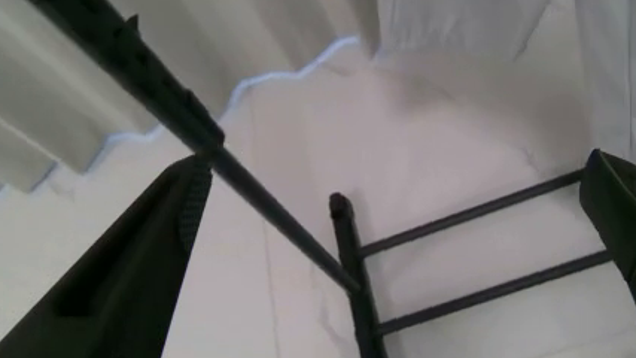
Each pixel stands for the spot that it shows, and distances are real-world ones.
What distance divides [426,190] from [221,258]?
42.4cm

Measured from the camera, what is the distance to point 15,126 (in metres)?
1.084

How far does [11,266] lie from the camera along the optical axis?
3.906ft

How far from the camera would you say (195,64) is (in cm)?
107.9

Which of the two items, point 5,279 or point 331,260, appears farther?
point 5,279

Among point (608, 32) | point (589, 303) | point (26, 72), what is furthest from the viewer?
point (26, 72)

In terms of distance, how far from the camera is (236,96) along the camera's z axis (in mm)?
1194

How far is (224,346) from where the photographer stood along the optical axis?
34.27 inches

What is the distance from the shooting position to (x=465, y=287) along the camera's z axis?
754mm

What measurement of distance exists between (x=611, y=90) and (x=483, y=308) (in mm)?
400

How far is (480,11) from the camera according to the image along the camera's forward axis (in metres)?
0.487

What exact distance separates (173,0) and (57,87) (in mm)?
345

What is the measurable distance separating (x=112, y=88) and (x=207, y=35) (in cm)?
24.9

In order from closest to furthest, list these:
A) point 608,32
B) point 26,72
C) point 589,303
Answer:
1. point 608,32
2. point 589,303
3. point 26,72

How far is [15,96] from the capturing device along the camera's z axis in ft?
3.492

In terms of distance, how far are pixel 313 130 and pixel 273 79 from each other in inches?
8.48

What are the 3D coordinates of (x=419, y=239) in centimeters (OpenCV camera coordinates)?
(17.7, 10.6, 82.9)

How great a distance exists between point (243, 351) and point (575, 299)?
0.551 m

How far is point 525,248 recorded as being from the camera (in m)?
0.749

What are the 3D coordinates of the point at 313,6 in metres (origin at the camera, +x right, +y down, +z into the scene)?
(-0.008, -0.376, 1.060)

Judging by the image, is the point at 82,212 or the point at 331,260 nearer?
the point at 331,260

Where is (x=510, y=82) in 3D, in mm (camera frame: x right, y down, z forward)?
(374, -187, 912)

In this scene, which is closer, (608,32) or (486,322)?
(608,32)
